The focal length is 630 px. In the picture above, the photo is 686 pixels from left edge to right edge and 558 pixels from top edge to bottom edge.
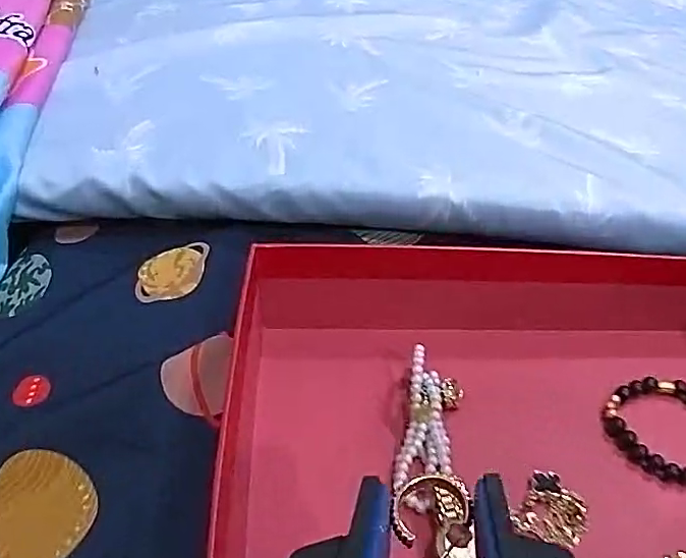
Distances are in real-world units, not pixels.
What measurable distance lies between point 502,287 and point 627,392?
0.244ft

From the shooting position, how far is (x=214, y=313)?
29.5cm

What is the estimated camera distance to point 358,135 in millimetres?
354

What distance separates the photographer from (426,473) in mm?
225

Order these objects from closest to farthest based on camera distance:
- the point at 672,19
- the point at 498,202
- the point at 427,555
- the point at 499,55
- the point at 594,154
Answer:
1. the point at 427,555
2. the point at 498,202
3. the point at 594,154
4. the point at 499,55
5. the point at 672,19

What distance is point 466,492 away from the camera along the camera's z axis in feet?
0.741

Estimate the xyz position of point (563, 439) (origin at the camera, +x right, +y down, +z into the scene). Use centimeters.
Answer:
(9.1, 6.7, 24.4)

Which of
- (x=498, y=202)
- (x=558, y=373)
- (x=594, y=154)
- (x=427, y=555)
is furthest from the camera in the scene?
(x=594, y=154)

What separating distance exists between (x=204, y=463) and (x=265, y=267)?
85 millimetres

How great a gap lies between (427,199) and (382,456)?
0.459 feet

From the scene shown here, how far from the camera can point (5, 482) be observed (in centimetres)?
22.5

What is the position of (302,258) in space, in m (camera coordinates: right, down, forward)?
(-0.017, -0.009, 0.263)

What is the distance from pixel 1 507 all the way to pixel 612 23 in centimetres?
64.7

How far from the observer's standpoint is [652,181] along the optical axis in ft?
1.110

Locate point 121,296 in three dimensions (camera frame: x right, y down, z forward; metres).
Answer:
(-0.113, 0.007, 0.305)

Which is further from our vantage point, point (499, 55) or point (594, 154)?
point (499, 55)

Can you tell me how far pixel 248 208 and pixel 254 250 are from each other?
2.94 inches

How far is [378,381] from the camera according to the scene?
26.6 centimetres

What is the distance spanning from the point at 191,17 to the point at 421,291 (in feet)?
1.162

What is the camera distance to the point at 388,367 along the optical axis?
0.271 meters

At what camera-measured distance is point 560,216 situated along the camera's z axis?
317mm

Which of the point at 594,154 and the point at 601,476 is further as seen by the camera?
the point at 594,154

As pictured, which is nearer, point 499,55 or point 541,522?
point 541,522
